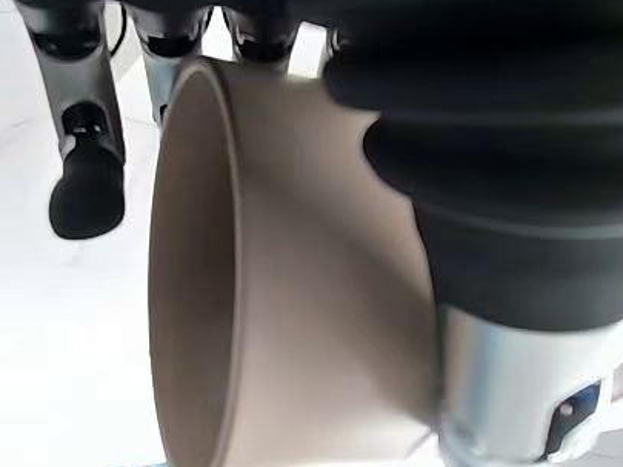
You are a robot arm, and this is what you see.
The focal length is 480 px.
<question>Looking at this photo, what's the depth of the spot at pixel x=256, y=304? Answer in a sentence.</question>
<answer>The spot at pixel x=256, y=304 is at a depth of 0.084 m.</answer>
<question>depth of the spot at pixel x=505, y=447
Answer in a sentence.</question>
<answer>The scene depth at the spot at pixel x=505, y=447 is 0.084 m.</answer>
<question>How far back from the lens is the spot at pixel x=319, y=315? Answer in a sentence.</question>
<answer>The estimated depth of the spot at pixel x=319, y=315 from the camera is 0.088 m.</answer>
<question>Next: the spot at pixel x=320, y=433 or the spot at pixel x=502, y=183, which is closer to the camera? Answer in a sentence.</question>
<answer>For the spot at pixel x=320, y=433 versus the spot at pixel x=502, y=183, closer to the camera is the spot at pixel x=502, y=183.</answer>
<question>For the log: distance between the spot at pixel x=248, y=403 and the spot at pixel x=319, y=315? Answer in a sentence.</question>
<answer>Measured in 3D, the distance from the spot at pixel x=248, y=403 to the spot at pixel x=319, y=315 is 0.020 m.</answer>
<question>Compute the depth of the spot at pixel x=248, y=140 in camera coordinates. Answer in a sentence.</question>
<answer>The camera is separated from the spot at pixel x=248, y=140 by 0.093 m.</answer>
